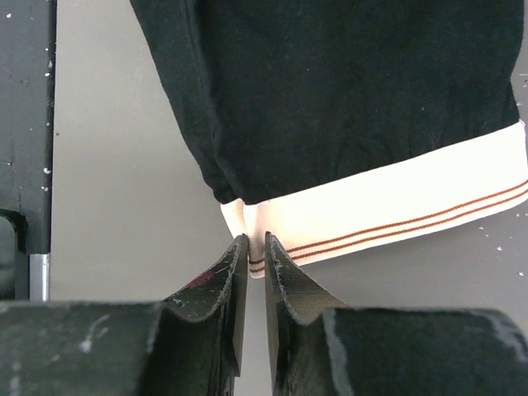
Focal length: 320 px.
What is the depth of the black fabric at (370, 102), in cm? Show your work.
Physical size ≈ 16.7 cm
Edge pixels: (171, 102), (515, 102)
Size in the image = 515 − 171 = 344 px
Depth = focal length × physical size / size in the image = 320 × 16.7 / 344 = 15.5 cm
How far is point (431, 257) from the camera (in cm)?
18.1
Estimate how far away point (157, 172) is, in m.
0.175
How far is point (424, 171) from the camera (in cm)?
15.4
